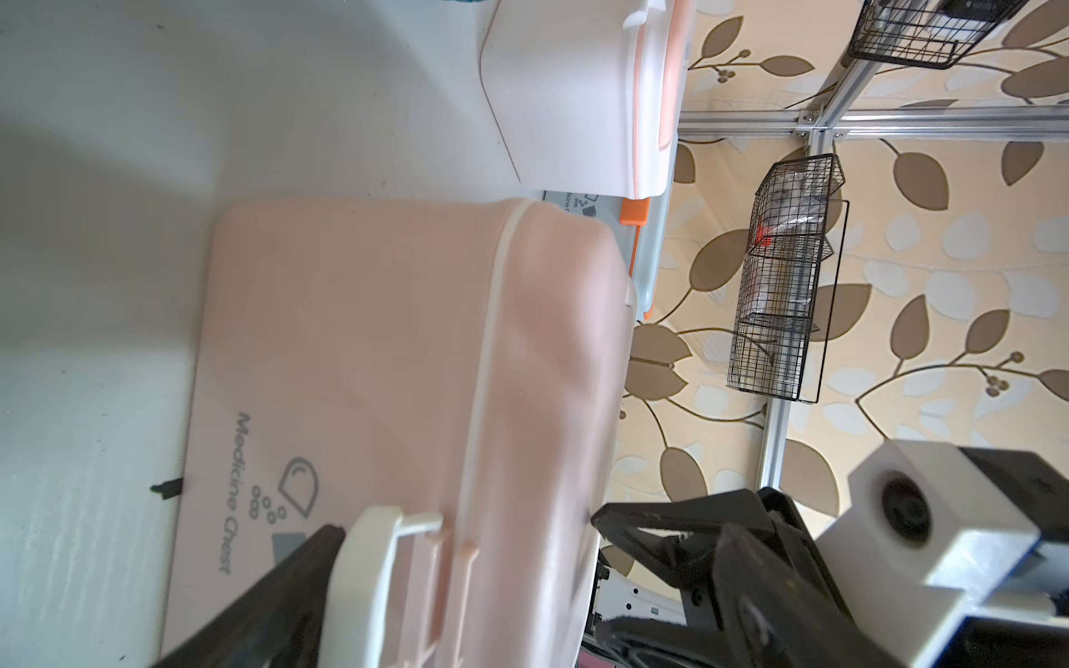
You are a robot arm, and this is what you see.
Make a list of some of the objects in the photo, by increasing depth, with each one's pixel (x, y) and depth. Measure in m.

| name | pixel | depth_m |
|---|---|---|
| white plastic container | [583, 96] | 0.285 |
| orange plastic object | [633, 212] | 0.436 |
| white plastic container | [640, 243] | 0.437 |
| black wire basket | [788, 245] | 0.627 |

